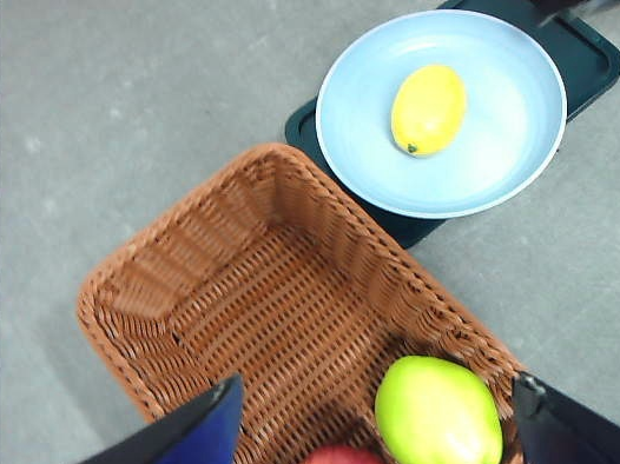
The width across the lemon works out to 56 millimeters.
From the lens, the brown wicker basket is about 424 millimeters away.
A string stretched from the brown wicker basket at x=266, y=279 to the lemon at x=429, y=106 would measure 188 millimeters.
